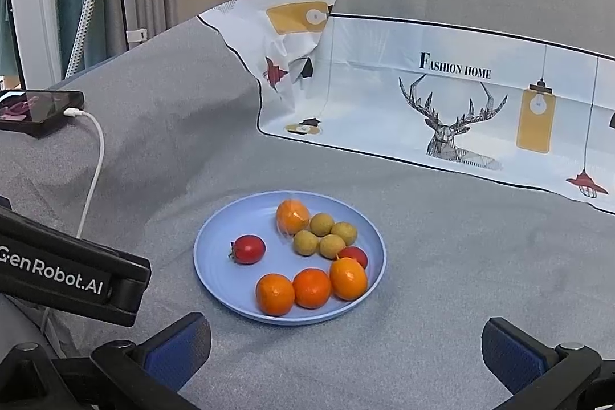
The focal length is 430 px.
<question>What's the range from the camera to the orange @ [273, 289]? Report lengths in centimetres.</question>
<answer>Depth: 36.7cm.</answer>
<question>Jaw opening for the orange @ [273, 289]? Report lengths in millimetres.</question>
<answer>Looks like 34mm.</answer>
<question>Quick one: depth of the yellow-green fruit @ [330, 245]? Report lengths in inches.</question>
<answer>Around 17.4in.</answer>
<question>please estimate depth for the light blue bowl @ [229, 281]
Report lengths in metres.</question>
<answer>0.406m, roughly.</answer>
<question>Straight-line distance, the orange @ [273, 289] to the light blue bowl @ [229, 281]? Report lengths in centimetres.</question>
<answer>I get 6.4cm.</answer>
